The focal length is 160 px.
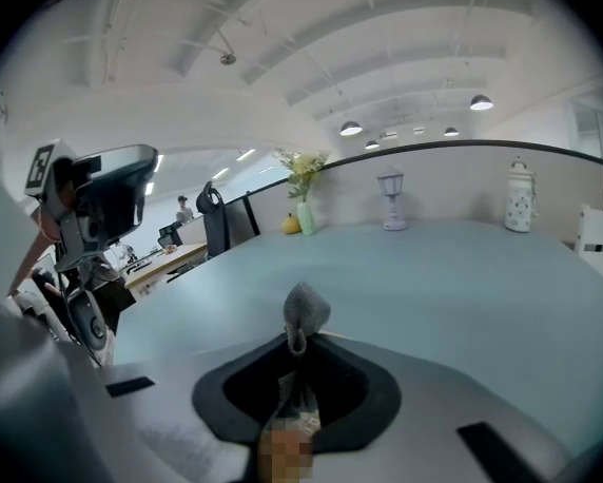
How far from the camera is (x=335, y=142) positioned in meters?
5.60

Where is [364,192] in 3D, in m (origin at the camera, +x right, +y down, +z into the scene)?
(0.232, -0.185, 0.560)

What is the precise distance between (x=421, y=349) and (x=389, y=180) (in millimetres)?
413

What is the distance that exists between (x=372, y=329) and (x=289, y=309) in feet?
0.40

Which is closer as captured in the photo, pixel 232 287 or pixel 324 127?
pixel 232 287

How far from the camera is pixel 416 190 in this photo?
0.46 meters

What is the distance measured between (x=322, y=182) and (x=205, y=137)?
2570mm

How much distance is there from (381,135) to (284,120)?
136.71 inches

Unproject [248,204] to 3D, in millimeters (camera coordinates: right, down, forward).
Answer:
(-322, -229, 932)

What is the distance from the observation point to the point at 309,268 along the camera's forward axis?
34.5 cm

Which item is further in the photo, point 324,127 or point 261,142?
point 324,127

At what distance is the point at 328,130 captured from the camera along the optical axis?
5.14 m

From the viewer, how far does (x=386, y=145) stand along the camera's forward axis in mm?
4810

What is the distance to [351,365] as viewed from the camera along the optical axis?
5.9 cm

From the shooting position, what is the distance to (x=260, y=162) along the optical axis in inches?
198.16

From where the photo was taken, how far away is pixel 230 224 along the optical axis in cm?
110.3

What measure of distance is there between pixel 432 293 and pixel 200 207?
1.24m

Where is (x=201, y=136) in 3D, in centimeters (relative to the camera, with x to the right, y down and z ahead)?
(-154.6, -165.7, 203.1)

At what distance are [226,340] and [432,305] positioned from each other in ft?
0.93

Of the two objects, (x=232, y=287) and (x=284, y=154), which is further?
(x=284, y=154)

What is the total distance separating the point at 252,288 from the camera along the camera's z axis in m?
0.32

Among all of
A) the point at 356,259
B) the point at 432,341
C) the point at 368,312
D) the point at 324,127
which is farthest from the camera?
the point at 324,127

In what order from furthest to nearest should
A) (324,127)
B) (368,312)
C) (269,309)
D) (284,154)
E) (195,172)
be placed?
1. (324,127)
2. (195,172)
3. (284,154)
4. (269,309)
5. (368,312)
